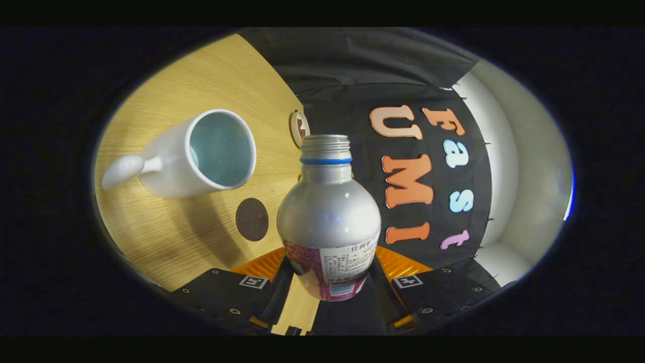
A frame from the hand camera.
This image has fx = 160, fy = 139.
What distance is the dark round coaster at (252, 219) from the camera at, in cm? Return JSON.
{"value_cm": 29.4}
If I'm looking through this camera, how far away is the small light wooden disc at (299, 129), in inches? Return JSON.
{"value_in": 25.8}
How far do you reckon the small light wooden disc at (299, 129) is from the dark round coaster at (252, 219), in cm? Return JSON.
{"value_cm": 50.7}
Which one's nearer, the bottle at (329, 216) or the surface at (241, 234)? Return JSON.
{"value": "bottle at (329, 216)"}
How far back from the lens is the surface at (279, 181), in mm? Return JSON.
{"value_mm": 464}
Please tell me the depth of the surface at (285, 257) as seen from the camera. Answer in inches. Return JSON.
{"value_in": 4.7}
